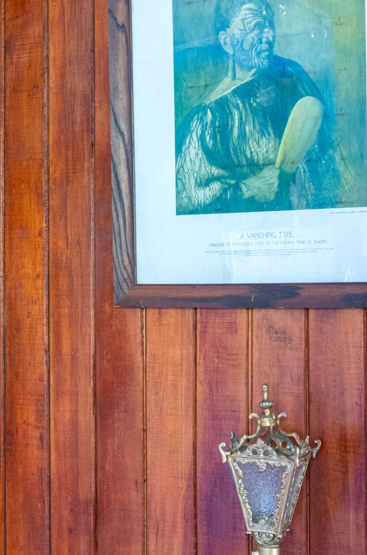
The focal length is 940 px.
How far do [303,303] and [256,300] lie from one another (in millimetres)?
72

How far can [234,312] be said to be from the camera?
4.72 feet

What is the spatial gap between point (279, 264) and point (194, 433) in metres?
0.30

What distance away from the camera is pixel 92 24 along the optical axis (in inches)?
61.4

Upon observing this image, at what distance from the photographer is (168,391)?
1.48 metres

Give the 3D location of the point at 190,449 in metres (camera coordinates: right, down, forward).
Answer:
(0.01, 0.27, 1.46)

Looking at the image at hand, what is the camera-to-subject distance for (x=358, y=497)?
53.0 inches

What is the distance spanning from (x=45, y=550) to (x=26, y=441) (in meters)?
0.18

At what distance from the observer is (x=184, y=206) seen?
1.47 meters

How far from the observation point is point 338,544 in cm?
136

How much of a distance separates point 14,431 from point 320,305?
60 cm

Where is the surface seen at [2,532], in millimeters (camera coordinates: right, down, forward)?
(-317, 445, 1628)

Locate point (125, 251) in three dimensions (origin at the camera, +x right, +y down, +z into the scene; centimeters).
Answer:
(-9, -4, 151)

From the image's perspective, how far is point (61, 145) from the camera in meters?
1.59

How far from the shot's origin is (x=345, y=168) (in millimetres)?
1352

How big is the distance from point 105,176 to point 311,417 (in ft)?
1.67

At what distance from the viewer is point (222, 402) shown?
1444 millimetres

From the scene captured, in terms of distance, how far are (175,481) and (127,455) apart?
0.09 metres
